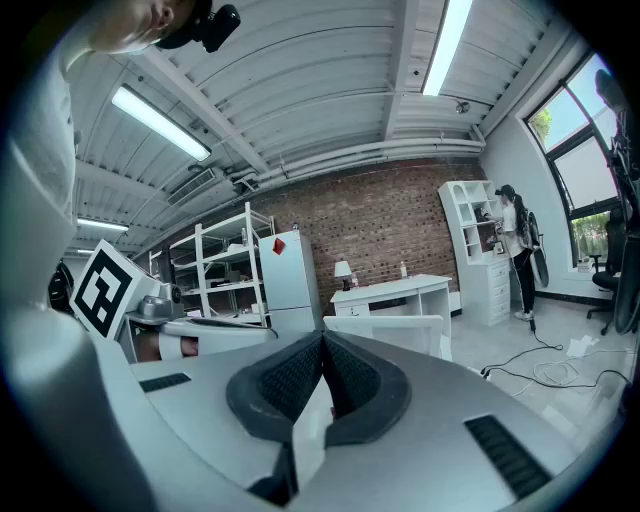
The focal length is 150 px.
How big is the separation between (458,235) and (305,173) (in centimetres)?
238.6

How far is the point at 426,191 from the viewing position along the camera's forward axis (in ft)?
6.478

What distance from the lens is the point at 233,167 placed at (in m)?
2.116

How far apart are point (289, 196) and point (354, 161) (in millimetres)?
1169

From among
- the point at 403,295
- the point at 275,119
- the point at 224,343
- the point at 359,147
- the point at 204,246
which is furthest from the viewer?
the point at 204,246

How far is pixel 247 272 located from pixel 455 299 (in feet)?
10.922

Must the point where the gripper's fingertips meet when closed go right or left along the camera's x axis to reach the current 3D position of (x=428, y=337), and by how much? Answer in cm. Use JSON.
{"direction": "right", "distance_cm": 36.0}

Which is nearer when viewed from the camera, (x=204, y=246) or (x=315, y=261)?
(x=315, y=261)

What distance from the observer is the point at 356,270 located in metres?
2.117

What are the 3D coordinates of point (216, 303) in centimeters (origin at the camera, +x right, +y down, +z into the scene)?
(-201.0, 89.3, 245.6)

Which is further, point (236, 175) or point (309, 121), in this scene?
point (236, 175)

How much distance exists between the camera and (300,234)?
169.9 centimetres

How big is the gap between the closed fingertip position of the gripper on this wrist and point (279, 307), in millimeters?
1692

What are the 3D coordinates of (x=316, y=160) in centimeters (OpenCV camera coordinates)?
(-8.1, -132.9, 187.9)

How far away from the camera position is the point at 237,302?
94.26 inches

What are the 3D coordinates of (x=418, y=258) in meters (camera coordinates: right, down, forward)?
(1.383, 0.028, 1.959)

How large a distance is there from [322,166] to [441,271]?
2337mm

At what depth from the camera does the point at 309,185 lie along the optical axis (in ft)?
7.636

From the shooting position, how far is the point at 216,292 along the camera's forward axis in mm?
2470

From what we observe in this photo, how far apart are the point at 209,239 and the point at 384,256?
9.264 ft

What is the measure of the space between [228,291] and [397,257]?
9.336 ft

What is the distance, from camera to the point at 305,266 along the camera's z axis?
5.483 ft

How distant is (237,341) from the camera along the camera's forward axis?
0.105 metres

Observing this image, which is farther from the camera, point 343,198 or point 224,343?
point 343,198

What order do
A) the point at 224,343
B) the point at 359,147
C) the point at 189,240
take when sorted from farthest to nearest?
the point at 189,240 > the point at 359,147 > the point at 224,343

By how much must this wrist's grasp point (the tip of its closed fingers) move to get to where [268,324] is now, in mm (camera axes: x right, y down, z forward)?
(-648, 775, 1582)

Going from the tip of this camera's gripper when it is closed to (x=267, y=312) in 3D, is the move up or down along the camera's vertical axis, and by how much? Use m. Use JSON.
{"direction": "down", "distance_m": 0.637}
